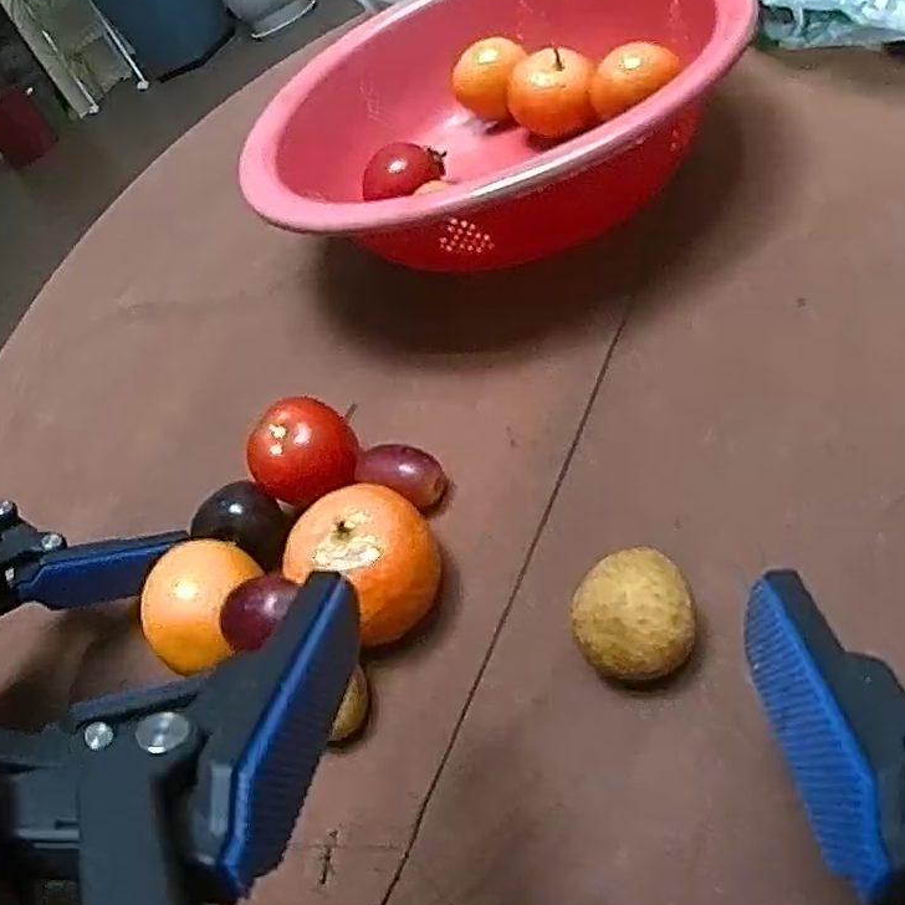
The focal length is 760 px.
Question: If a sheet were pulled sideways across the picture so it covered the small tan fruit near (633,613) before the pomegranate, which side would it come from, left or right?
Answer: right

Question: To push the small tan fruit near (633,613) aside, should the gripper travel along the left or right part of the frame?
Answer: right

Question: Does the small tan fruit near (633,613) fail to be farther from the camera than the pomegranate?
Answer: yes

